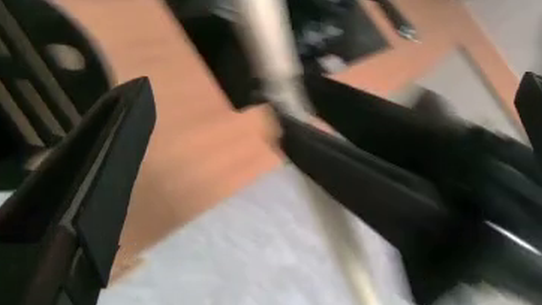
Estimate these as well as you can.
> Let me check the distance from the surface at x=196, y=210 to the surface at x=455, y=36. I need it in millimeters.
around 1494mm
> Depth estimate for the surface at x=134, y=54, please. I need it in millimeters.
around 602mm
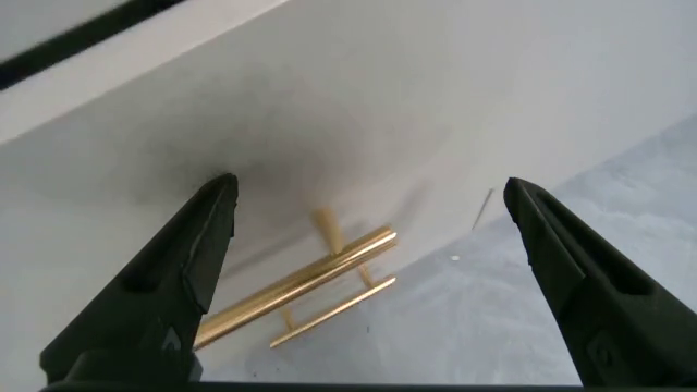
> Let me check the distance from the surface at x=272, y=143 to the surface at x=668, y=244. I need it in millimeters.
around 683mm
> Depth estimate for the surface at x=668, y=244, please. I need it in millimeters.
around 549mm
